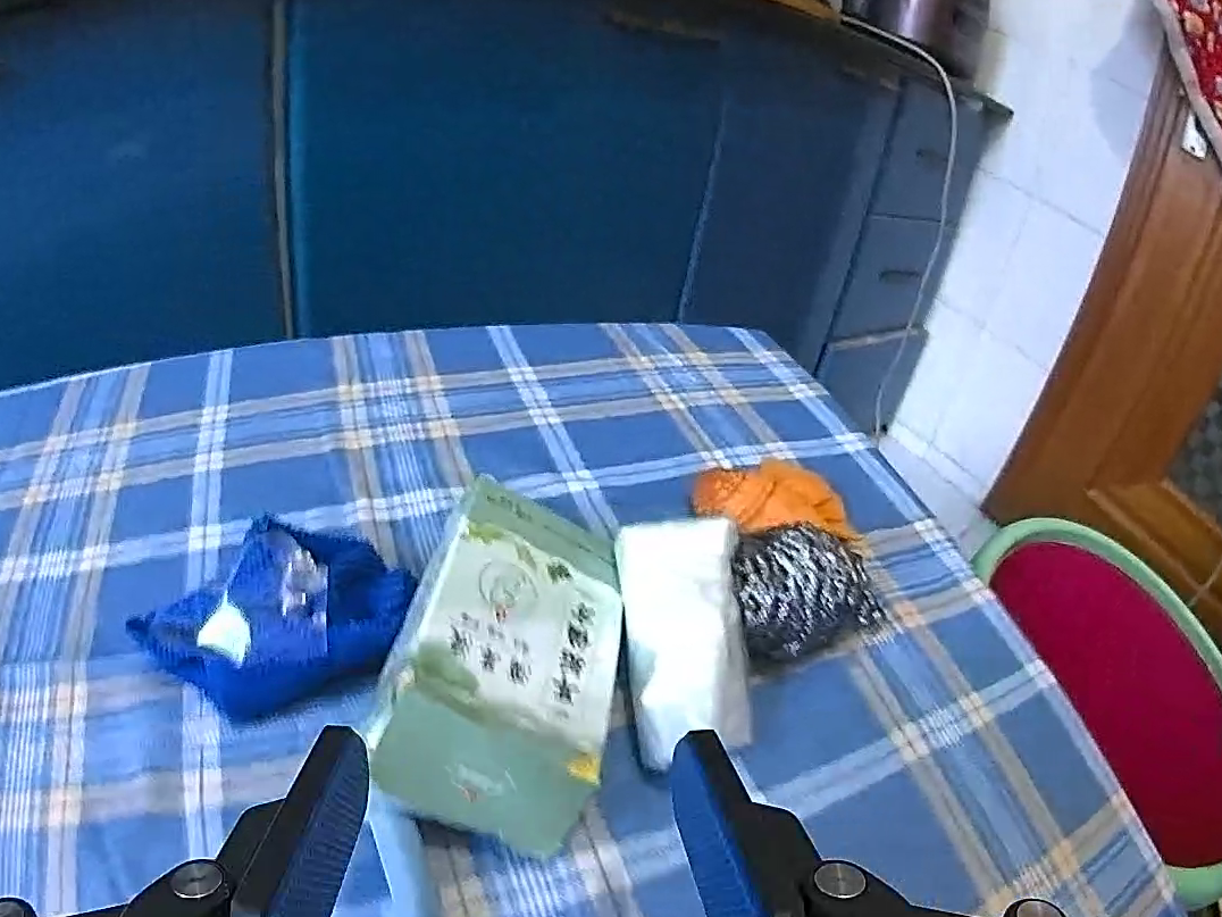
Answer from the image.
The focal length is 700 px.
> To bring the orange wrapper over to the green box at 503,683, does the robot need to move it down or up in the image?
Down
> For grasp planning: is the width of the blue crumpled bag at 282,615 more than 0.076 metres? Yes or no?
No
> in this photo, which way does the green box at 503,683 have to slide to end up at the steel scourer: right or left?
Right
